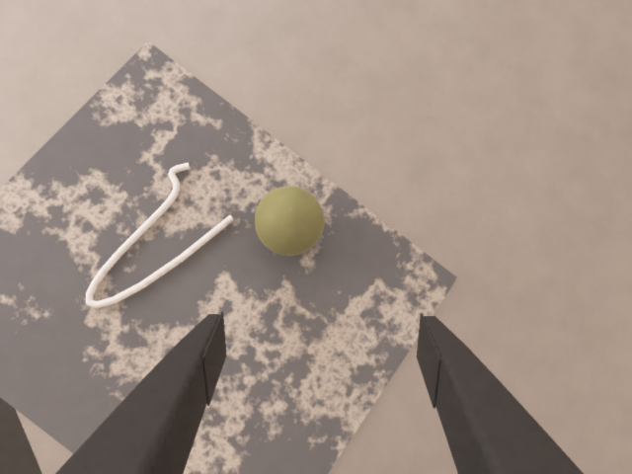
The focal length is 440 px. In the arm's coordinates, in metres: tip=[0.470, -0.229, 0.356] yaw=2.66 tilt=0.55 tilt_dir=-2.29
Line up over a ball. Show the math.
Ball: pixel (289, 220)
Where the gripper would land: (279, 323)
Gap right in the image ≈ 0.004 m
Gap up in the image ≈ 0.090 m
Image right, in the arm's axes = (cos(yaw), sin(yaw)) = (cos(2.66), sin(2.66)) = (-0.886, 0.463)
Image up, in the arm's axes = (-sin(yaw), cos(yaw)) = (-0.463, -0.886)
Move = gap right * image right + gap up * image up = 0.004 * (-0.886, 0.463) + 0.090 * (-0.463, -0.886) = (-0.045, -0.078) m
Goal = tip + move = (0.470, -0.229) + (-0.045, -0.078) = (0.425, -0.307) m
Length of the move = sqrt((-0.045)^2 + (-0.078)^2) = 0.090 m
Lined up to begin with (within 0.02 m)? 0.090 >= 0.02, so no
